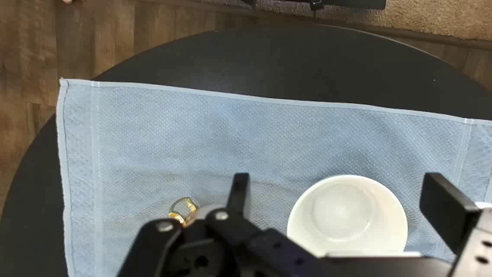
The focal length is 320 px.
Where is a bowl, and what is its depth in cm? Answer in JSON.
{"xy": [346, 212], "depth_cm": 48.2}
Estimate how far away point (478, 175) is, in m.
0.47
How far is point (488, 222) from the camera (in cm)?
11.1
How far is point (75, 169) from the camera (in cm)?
51.4
